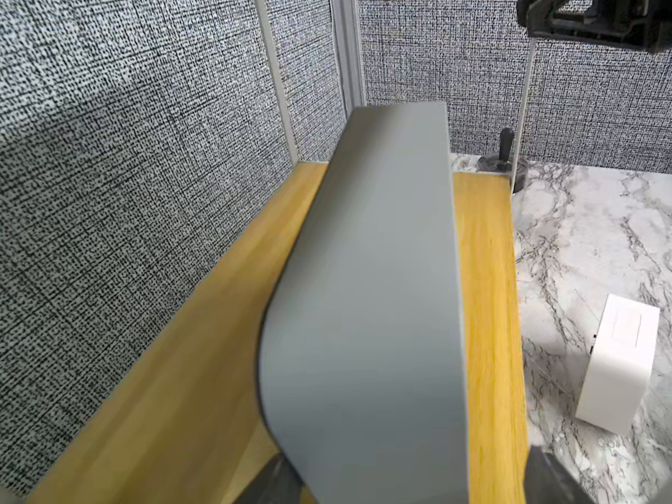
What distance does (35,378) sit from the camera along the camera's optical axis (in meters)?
0.359

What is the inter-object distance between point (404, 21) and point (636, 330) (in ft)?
2.063

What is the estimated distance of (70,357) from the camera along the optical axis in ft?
1.256

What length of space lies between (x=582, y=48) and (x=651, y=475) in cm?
61.4

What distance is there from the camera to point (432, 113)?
14.0 centimetres

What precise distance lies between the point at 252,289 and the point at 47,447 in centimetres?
27.6

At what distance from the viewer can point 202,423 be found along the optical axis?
0.172m

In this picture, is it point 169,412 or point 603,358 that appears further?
point 603,358

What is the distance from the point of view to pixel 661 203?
0.500 m

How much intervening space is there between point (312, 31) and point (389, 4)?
15.2 cm

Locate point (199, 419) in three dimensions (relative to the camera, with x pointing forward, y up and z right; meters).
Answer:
(0.173, -0.068, -0.056)

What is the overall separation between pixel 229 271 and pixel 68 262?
0.213m

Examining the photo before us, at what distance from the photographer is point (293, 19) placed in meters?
0.612

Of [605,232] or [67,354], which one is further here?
[605,232]

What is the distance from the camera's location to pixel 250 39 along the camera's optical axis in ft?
1.753

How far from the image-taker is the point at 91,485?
162 mm

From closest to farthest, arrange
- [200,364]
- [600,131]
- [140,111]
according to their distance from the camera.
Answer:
[200,364], [140,111], [600,131]

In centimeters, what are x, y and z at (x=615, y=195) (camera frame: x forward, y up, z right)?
(53.3, 8.6, 45.5)

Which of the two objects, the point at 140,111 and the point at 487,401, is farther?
the point at 140,111

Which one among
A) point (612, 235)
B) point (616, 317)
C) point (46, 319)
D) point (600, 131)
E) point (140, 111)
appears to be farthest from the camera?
point (600, 131)

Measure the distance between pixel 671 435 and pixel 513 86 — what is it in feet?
1.916

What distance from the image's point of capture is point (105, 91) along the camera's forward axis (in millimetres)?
386

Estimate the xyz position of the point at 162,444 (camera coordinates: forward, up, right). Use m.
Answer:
(0.169, -0.075, -0.069)
